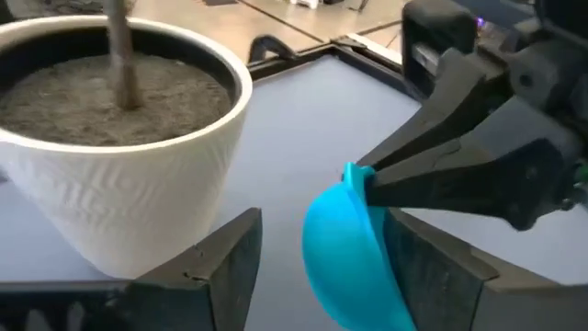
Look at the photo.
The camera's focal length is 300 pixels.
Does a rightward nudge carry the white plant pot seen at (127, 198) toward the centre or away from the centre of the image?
toward the centre
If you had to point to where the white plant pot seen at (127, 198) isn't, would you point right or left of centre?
right
